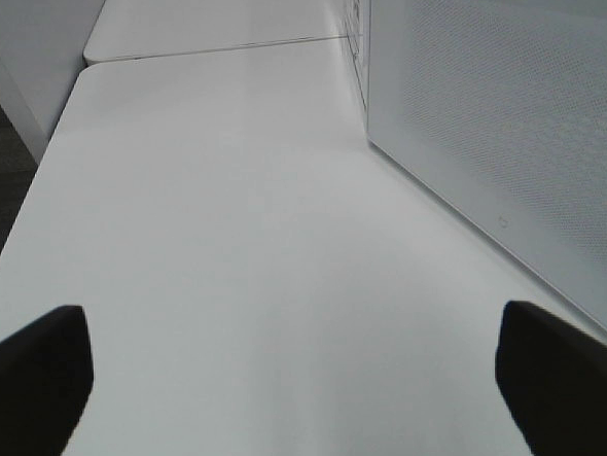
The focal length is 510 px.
Operator: Measured from the camera, is the surface at (592, 246) farther than the surface at (14, 277)?
Robot: no
Operator: What distance separates the surface at (309, 156) from the camera?
Robot: 539 mm
Operator: Which one is more in the foreground, the surface at (51, 256) or the surface at (8, 387)?
Robot: the surface at (8, 387)
Operator: Let me check the distance from the surface at (592, 246) to the surface at (51, 256).
Robot: 446 mm
Operator: Measure the straight-line distance from the surface at (325, 271) to the surface at (8, 387).
Robot: 360 mm
Operator: i need the depth for the surface at (325, 271)
Robot: 442 mm
Operator: What is the depth value of the surface at (240, 250)?
Robot: 463 mm
